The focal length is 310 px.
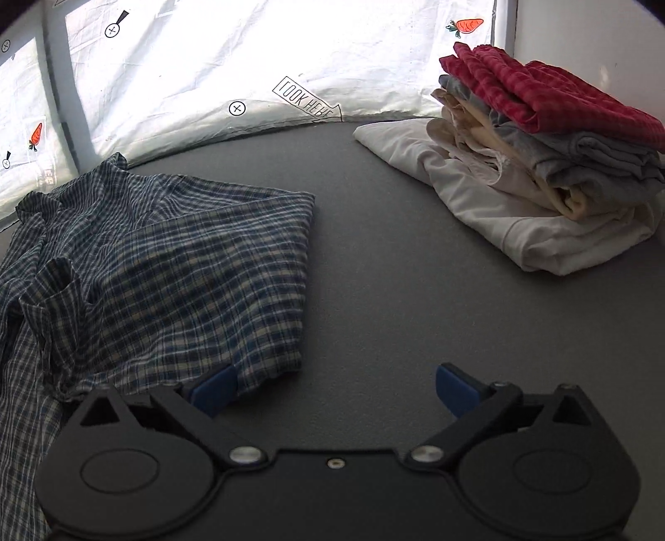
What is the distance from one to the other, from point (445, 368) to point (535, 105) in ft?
0.671

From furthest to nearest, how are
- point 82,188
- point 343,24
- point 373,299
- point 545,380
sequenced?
point 343,24, point 82,188, point 373,299, point 545,380

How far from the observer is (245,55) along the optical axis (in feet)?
1.279

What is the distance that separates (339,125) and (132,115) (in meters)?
0.379

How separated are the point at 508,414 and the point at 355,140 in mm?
435

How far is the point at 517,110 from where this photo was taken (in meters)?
0.185

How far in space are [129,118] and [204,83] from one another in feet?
0.493

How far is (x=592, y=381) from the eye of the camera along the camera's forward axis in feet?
0.472

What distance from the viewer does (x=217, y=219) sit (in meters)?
0.223

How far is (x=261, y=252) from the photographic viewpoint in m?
0.196

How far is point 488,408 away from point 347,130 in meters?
0.489

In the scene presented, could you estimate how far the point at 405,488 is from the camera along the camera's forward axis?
4.6 cm

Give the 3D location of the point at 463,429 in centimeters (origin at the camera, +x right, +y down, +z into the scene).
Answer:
(2.9, 3.3, 6.4)

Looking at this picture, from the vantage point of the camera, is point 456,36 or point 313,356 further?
point 456,36

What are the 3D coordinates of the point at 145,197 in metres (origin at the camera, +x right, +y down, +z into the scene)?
(-0.222, -0.105, 0.293)

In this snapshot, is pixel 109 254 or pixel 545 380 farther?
pixel 109 254

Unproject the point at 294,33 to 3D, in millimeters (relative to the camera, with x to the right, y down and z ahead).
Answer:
(-75, -422, 379)

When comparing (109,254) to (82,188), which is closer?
(109,254)

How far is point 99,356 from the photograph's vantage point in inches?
6.52

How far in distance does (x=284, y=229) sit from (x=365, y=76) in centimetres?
42.4

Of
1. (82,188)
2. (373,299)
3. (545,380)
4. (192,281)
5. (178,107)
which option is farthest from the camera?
(178,107)

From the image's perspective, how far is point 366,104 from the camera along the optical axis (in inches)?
19.21

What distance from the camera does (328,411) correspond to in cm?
15.1
